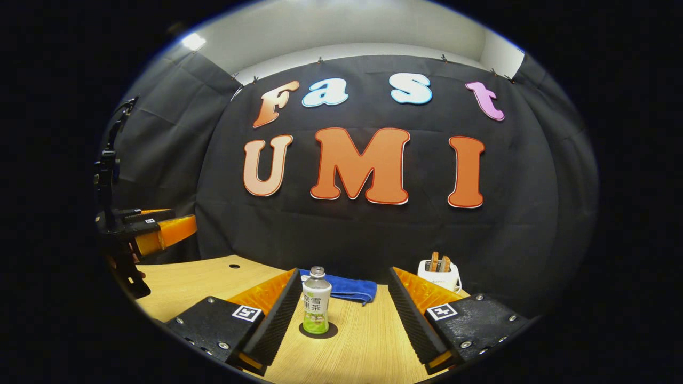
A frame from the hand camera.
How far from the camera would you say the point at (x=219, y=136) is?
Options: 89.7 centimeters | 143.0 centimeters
89.7 centimeters
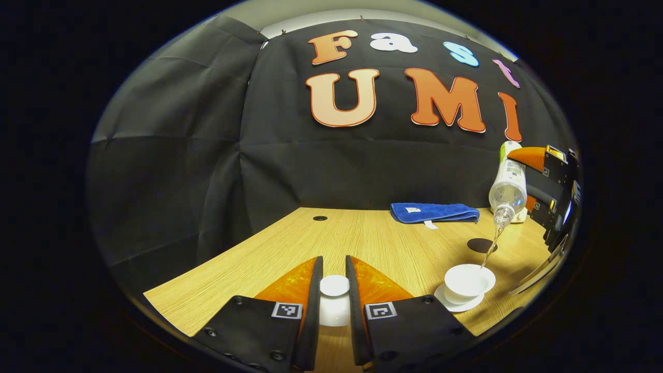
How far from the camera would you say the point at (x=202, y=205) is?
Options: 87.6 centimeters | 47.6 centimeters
47.6 centimeters
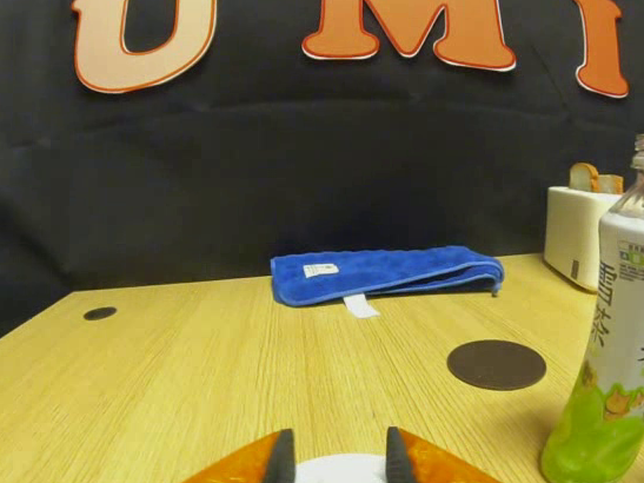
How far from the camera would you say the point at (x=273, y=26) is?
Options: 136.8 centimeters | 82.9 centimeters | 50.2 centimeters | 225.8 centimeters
50.2 centimeters
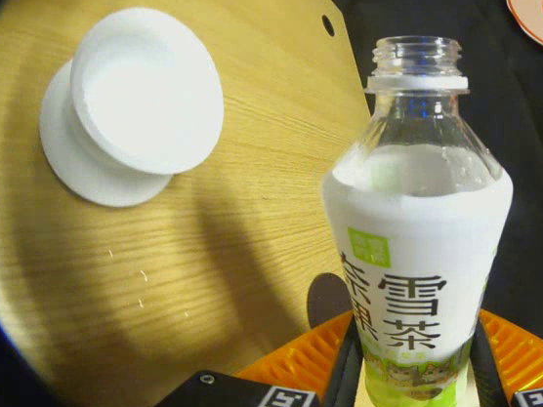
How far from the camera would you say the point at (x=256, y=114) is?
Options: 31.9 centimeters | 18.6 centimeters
31.9 centimeters
